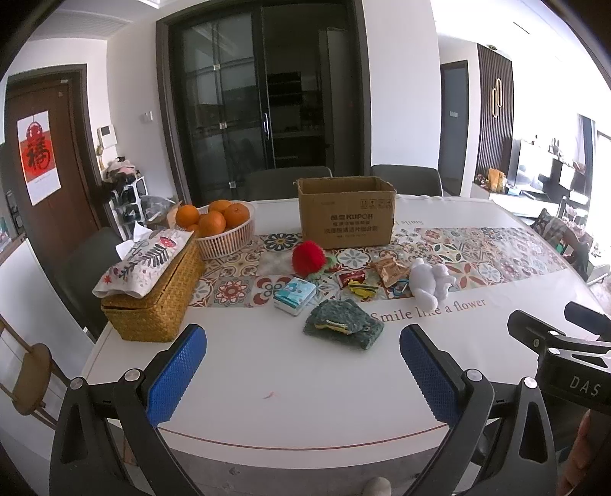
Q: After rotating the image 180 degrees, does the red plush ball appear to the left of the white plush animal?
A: no
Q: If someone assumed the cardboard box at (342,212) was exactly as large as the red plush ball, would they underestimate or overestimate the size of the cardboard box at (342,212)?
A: underestimate
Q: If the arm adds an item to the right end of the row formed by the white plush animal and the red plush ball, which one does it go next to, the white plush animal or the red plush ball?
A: the white plush animal
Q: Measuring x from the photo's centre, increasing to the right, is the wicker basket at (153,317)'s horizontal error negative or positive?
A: negative
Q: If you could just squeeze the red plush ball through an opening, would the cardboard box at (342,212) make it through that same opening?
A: no
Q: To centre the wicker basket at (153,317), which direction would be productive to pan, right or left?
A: left
